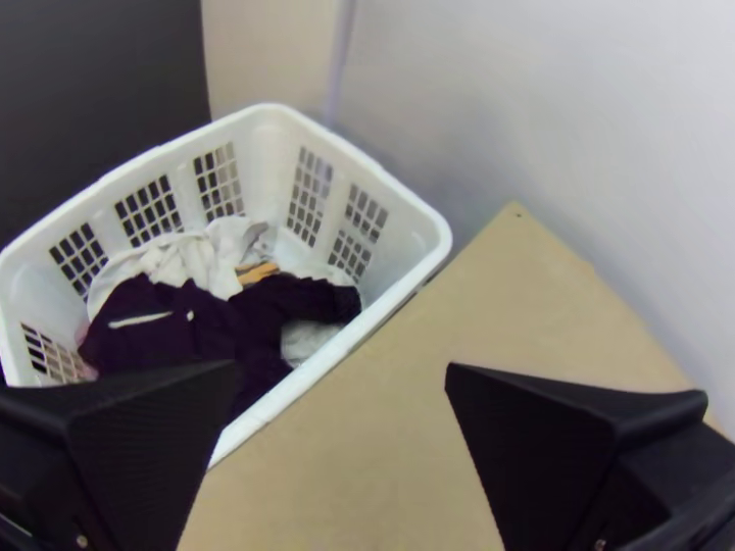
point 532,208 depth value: 54.1 centimeters
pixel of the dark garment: 224,324
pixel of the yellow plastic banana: yellow plastic banana not found
